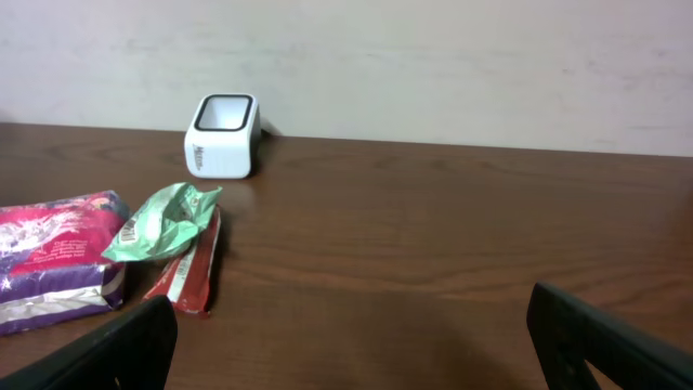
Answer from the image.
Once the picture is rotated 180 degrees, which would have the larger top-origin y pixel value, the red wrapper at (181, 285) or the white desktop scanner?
the white desktop scanner

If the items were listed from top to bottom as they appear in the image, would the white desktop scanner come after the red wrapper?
no

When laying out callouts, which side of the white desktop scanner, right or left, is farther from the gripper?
left

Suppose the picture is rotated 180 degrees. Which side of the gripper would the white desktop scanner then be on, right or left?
right

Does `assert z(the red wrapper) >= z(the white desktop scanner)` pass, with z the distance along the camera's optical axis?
no

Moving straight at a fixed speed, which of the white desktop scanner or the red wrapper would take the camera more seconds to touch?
the white desktop scanner

